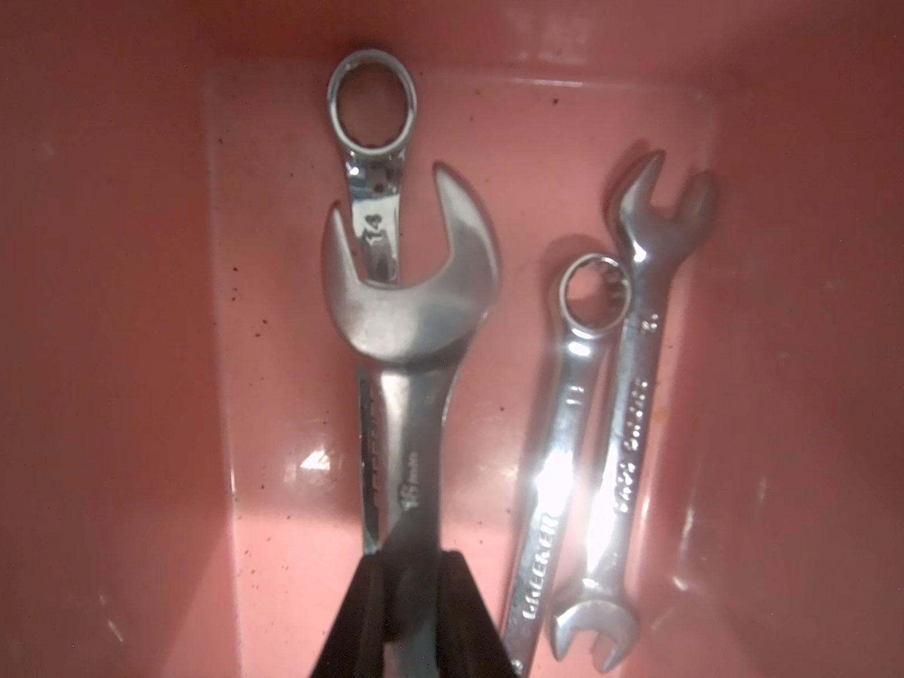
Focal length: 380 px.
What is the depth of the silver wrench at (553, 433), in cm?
11.5
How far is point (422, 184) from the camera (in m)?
0.101
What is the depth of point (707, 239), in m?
0.103
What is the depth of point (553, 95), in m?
0.099
